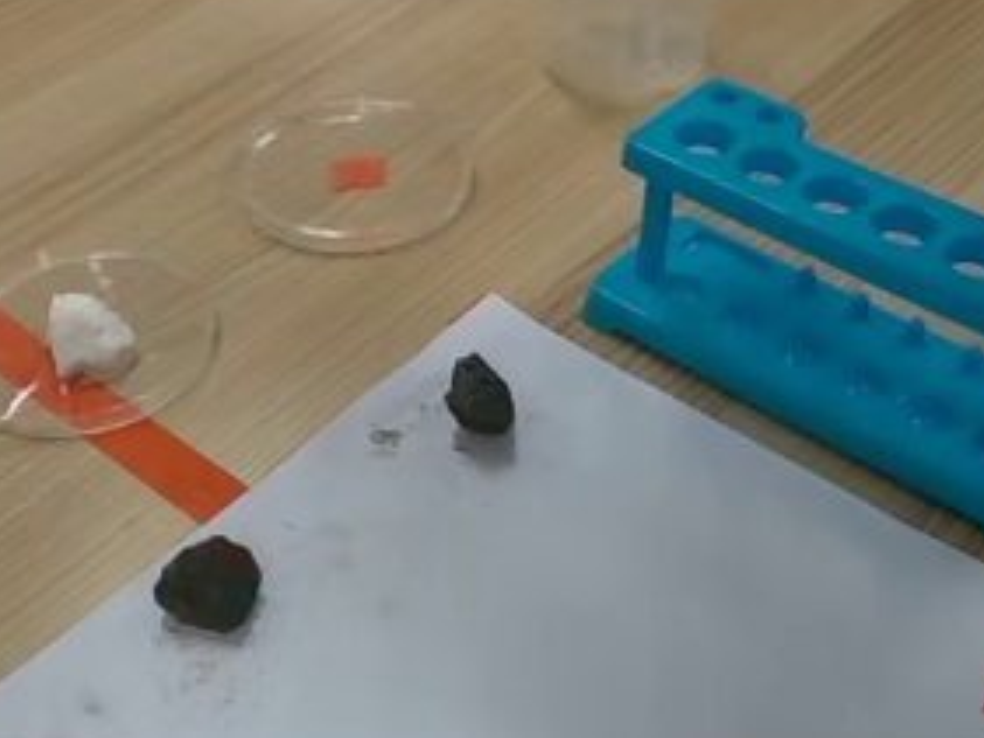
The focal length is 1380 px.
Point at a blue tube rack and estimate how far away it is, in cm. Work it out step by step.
Location: (975, 431)
Edges: (800, 425), (915, 189)
Size in pixels = sqrt((915 - 800)^2 + (425 - 189)^2) = 263 px
True size ≈ 7.7 cm
Depth = focal length * true size / size in pixels = 1380 * 7.7 / 263 = 40.4 cm
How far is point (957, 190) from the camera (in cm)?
51.4
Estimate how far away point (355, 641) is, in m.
0.39
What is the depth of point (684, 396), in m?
0.45
